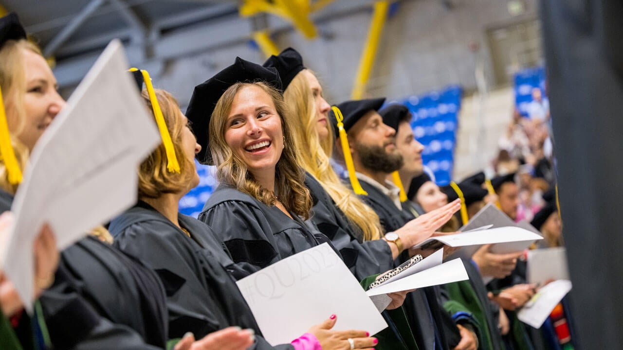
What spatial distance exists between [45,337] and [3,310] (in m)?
0.14

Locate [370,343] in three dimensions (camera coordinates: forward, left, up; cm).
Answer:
(204, -19, -54)

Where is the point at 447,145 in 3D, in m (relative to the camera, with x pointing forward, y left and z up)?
(14.46, -3.08, 0.67)

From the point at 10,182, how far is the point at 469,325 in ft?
8.72

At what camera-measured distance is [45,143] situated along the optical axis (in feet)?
3.34

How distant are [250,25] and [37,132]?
1760cm

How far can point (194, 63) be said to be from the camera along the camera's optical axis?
19578 mm

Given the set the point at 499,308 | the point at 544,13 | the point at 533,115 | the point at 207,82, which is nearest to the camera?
the point at 544,13

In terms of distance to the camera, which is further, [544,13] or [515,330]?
[515,330]

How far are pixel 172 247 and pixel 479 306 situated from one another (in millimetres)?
2431

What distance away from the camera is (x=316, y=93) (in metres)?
3.46

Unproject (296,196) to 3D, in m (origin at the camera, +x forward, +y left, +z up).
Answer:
(2.75, 0.06, -0.09)

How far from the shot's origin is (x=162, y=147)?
77.0 inches

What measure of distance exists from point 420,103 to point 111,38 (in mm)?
9342

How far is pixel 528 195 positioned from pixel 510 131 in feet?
8.54

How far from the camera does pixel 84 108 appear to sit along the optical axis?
41.9 inches

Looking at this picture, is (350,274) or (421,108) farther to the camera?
(421,108)

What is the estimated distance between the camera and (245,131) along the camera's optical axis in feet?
8.45

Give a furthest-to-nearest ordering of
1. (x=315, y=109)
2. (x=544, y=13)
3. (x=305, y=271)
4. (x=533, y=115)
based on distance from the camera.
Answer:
(x=533, y=115)
(x=315, y=109)
(x=305, y=271)
(x=544, y=13)

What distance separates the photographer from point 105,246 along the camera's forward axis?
5.22ft

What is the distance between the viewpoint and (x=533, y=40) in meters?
17.4

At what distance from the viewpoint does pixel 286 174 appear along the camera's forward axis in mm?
2818

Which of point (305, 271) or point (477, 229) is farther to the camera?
point (477, 229)
